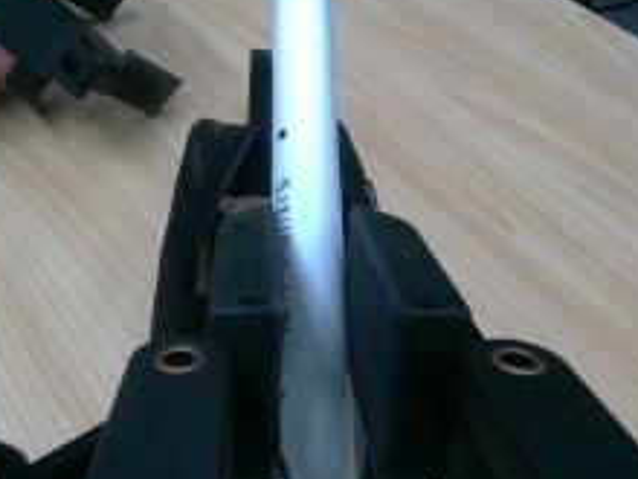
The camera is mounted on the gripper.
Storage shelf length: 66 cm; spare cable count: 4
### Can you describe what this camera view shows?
A black gripper with two jaws is closed around a slim white rod-like object with dark printed lettering, possibly a pen. Behind it is a pale surface with a wood grain. Part of another black device can be seen in the top left corner.

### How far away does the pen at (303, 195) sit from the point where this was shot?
About 110 mm.

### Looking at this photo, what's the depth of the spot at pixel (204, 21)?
About 387 mm.

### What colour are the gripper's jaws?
The gripper's jaws are black.

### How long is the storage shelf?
66 cm

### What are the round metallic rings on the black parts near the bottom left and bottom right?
Brass-coloured inserts around holes

